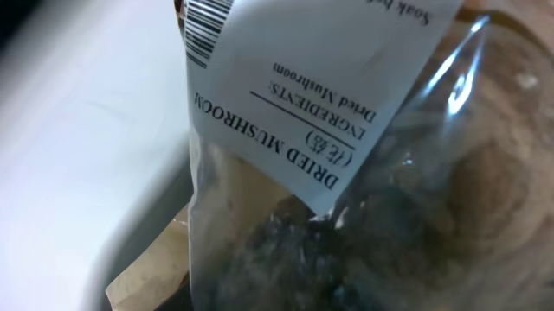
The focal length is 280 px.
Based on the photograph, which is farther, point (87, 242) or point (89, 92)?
point (87, 242)

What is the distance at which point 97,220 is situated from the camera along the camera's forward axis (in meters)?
0.307

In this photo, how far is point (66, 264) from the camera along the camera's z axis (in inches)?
12.50

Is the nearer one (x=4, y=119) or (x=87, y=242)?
(x=4, y=119)

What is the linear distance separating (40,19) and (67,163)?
0.457 ft

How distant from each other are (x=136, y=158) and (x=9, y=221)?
0.147 m

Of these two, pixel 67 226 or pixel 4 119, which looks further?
pixel 67 226

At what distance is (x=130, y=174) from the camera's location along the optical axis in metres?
0.299

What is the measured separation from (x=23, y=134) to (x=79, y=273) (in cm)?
16.6

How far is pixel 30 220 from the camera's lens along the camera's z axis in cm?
29.6

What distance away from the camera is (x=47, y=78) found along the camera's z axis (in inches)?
10.58

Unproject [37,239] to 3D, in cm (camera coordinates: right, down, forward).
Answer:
(-26.3, 9.1, 30.2)

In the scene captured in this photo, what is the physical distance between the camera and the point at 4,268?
0.300 m

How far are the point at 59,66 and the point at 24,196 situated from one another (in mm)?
140

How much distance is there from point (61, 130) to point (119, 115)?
59 mm

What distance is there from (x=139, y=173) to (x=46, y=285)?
0.589 feet

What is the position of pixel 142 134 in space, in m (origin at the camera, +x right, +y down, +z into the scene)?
(-0.143, -0.023, 0.293)

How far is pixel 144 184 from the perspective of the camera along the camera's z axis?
30.1 centimetres

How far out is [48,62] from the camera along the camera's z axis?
0.267 metres

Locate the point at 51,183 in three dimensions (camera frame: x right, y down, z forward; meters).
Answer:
(-0.239, 0.029, 0.291)

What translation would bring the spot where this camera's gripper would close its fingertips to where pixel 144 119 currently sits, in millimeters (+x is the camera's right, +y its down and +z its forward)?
(-138, -71, 195)

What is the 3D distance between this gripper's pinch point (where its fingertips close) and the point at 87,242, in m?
0.312

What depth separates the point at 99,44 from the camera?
26.9 centimetres

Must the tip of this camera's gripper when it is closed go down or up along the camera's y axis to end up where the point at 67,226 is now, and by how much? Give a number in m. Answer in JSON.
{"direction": "down", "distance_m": 0.044}
